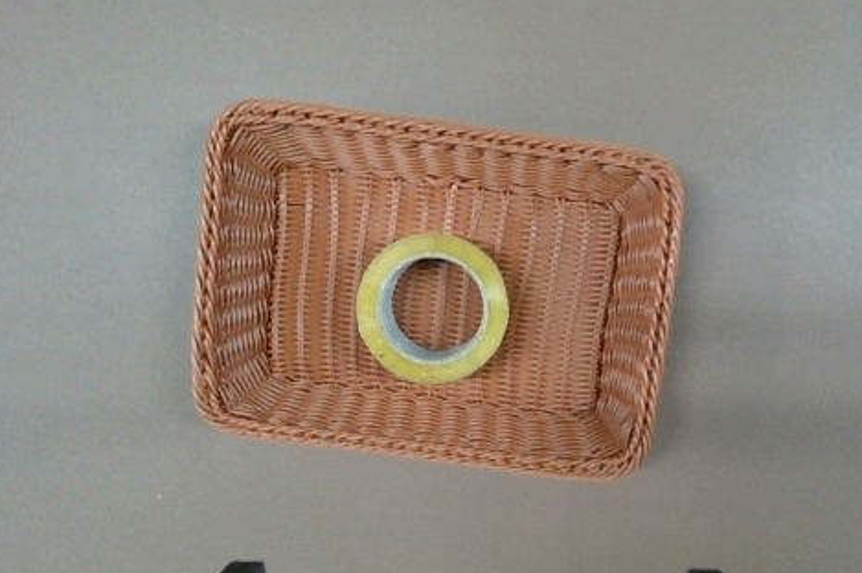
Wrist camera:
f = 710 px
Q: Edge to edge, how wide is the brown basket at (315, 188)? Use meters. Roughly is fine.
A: about 0.24 meters
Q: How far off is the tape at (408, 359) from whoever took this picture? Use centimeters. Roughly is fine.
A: about 53 centimeters
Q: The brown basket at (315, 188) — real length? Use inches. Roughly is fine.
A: about 14 inches
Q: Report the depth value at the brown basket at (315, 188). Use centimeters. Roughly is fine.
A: about 57 centimeters
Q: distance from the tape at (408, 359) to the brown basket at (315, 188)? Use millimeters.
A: about 160 millimeters
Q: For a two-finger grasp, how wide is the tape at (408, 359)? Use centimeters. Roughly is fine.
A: about 11 centimeters
